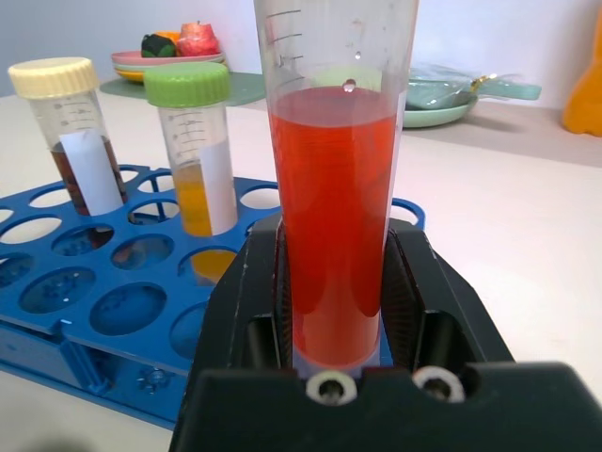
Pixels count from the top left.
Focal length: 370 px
- Guess how far the spot at x=187, y=217 is from the lens. Use cm.
= 17.6
- How much more remote from the camera is the spot at x=23, y=198 than the spot at x=372, y=40, in cm?
= 15.4
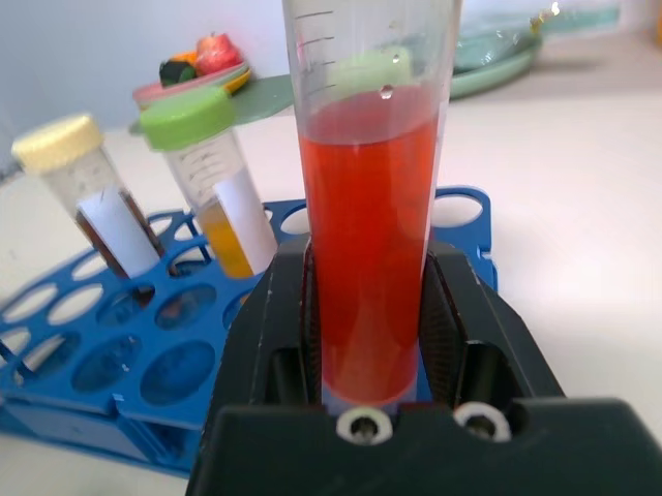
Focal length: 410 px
- Guess how far the spot at x=41, y=337 is from the lens. Use cm.
= 18.1
